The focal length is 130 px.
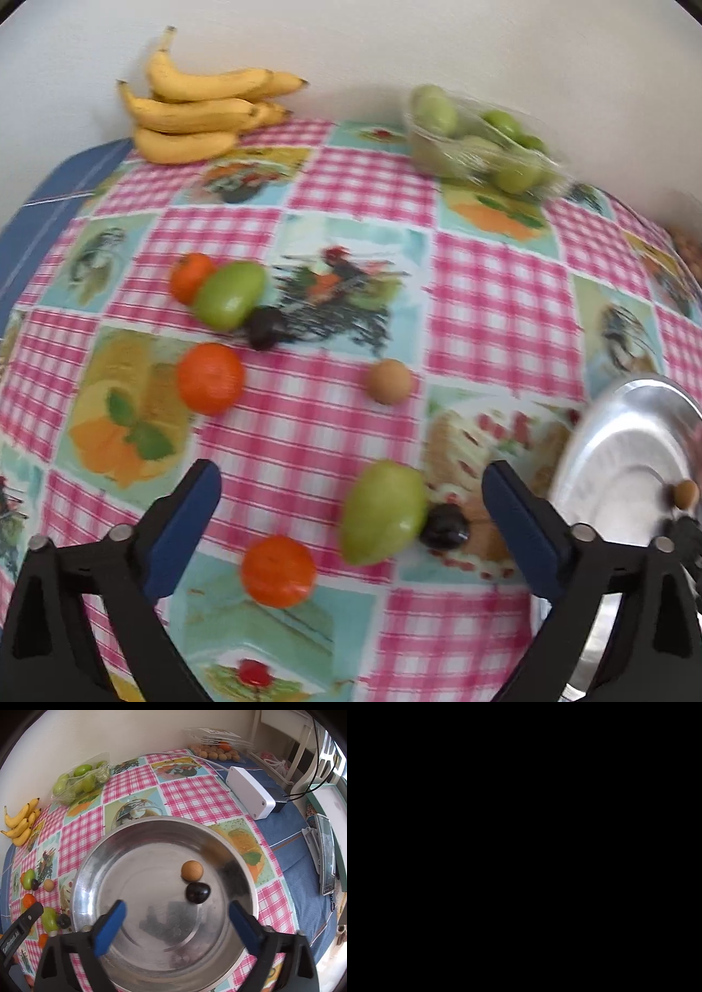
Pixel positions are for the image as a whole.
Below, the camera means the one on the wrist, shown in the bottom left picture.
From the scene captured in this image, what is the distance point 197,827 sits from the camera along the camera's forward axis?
16.3 centimetres

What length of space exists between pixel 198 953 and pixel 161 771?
0.36 meters

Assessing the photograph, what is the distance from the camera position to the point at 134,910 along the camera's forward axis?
0.16 m

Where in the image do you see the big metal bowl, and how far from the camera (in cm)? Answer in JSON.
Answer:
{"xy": [91, 866], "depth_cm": 16.1}

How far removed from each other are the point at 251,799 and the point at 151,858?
0.20m

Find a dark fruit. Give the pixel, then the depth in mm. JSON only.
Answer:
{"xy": [198, 893], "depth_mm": 149}

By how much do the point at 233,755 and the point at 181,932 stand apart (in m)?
0.46

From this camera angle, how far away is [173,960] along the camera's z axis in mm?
137

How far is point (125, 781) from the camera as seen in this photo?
10.19 inches

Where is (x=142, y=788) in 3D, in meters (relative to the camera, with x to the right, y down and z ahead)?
(-0.068, -0.153, 0.239)

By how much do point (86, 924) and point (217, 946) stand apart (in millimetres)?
177

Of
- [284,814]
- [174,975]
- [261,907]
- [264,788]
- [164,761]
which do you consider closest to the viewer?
[174,975]

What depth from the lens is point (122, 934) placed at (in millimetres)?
151

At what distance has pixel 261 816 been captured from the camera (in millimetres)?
191

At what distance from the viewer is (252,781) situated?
0.18 m

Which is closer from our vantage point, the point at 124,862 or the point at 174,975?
the point at 174,975

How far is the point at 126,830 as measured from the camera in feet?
0.56

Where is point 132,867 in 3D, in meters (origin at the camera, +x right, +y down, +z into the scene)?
(-0.062, 0.006, 0.182)

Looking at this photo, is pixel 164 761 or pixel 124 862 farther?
pixel 164 761

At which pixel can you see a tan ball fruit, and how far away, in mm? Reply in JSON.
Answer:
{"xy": [192, 870], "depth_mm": 156}
